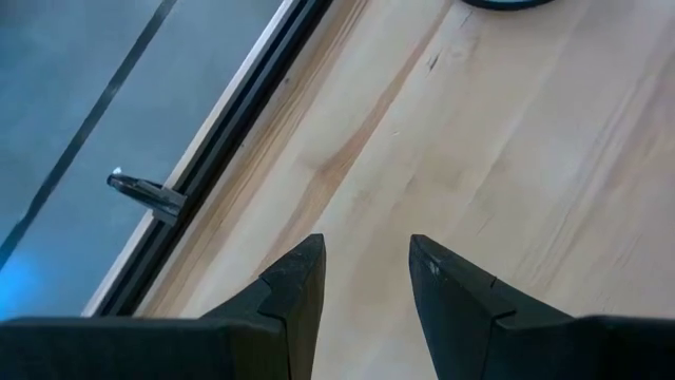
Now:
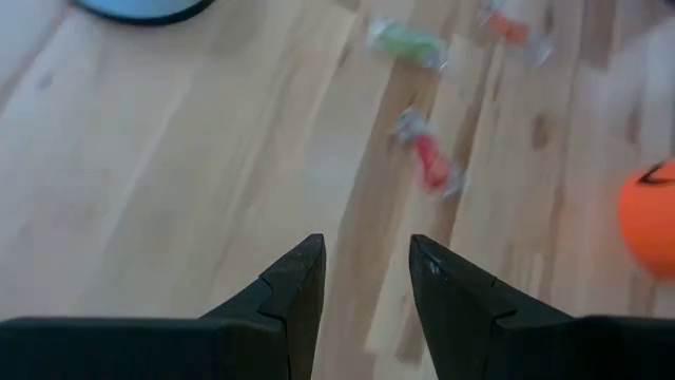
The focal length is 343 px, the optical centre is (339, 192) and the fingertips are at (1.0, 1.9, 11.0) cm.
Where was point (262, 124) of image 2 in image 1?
[637, 101]
